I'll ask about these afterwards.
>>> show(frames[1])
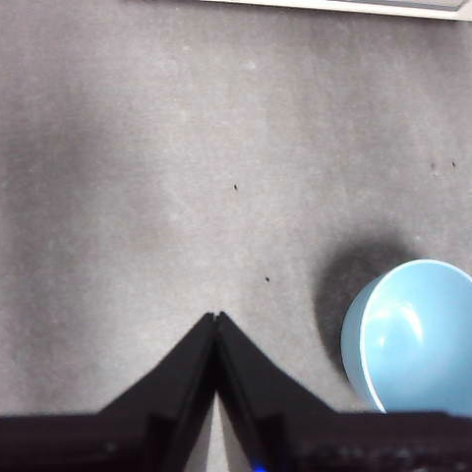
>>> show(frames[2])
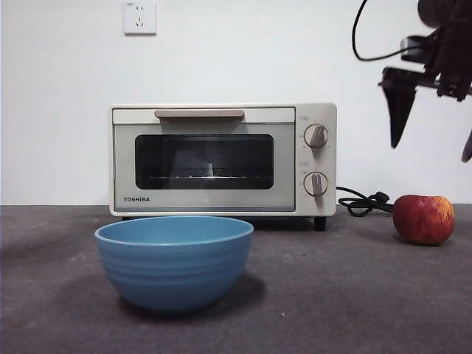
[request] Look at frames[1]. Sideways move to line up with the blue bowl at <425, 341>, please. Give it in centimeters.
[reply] 16 cm right
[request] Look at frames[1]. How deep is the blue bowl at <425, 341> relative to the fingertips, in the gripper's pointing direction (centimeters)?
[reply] 18 cm
